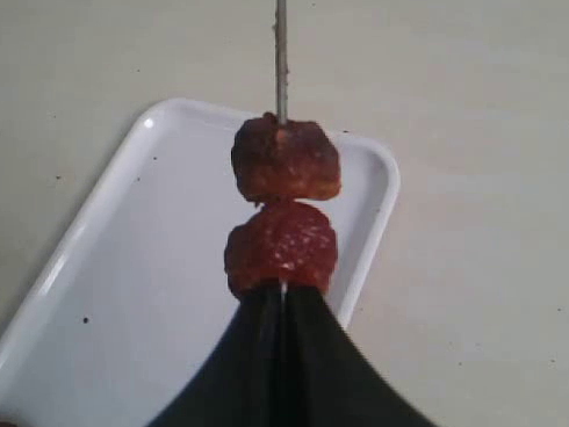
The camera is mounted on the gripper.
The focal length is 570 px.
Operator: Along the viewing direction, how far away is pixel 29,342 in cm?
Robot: Its depth is about 35.4 centimeters.
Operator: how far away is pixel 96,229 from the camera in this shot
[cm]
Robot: The depth is 37.7 centimeters.
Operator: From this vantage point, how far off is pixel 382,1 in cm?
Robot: It's about 39.4 centimeters away.
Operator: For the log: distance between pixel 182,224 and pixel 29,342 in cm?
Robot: About 11.5 centimeters, straight-line.
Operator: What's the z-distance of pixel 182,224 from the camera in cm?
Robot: The depth is 36.0 centimeters.
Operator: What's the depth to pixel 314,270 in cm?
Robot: It's about 11.6 centimeters away.
